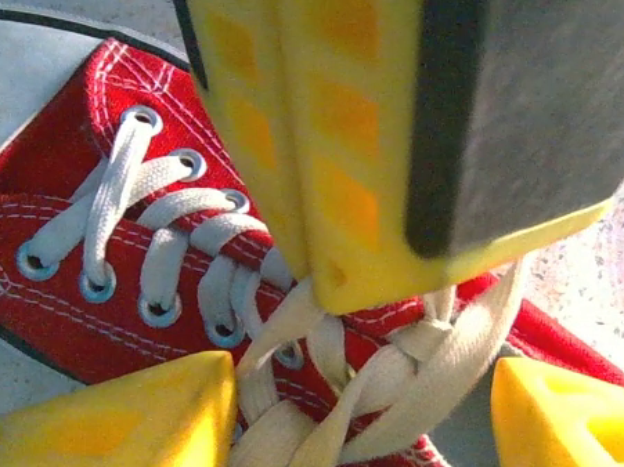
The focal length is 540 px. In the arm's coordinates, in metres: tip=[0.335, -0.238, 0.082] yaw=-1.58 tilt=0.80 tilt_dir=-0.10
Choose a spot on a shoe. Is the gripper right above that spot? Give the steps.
Shoe: pixel (105, 242)
Spot straight below the gripper: (364, 387)
Gap right in the picture ≈ -0.056 m
Gap up in the picture ≈ 0.028 m
Picture right, in the arm's axes = (cos(yaw), sin(yaw)) = (cos(-1.58), sin(-1.58)) = (-0.009, -1.000)
Picture up, in the arm's axes = (-sin(yaw), cos(yaw)) = (1.000, -0.009)
Move = gap right * picture right + gap up * picture up = -0.056 * (-0.009, -1.000) + 0.028 * (1.000, -0.009) = (0.029, 0.056) m
Target = tip + move = (0.335, -0.238) + (0.029, 0.056) = (0.364, -0.182) m
Length of the move = sqrt(0.029^2 + 0.056^2) = 0.063 m
Lined up (within 0.02 m)? 0.063 >= 0.02, so no
